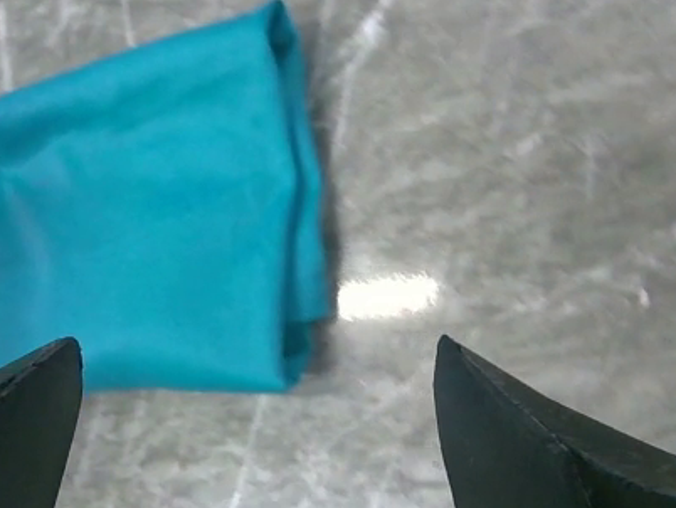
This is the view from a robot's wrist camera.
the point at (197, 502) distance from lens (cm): 35.3
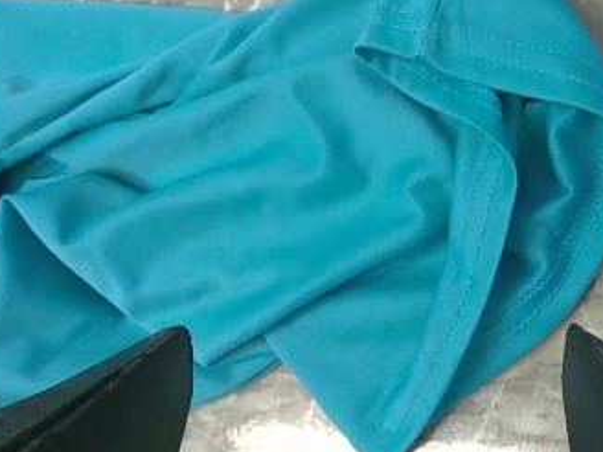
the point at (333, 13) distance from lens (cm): 30.7
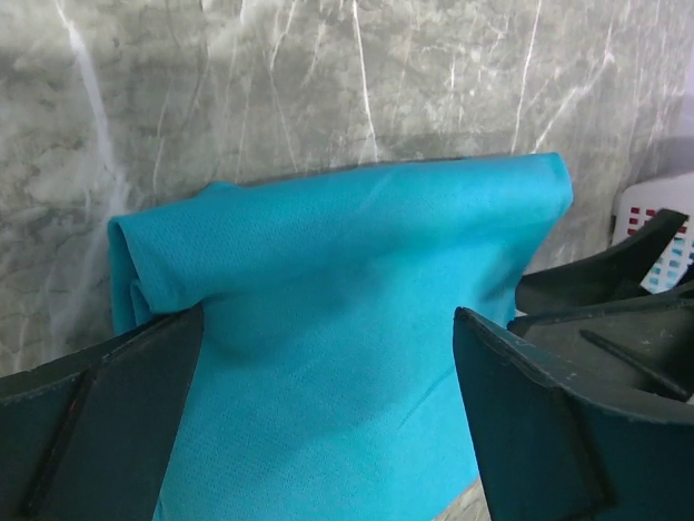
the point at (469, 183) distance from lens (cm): 19.2
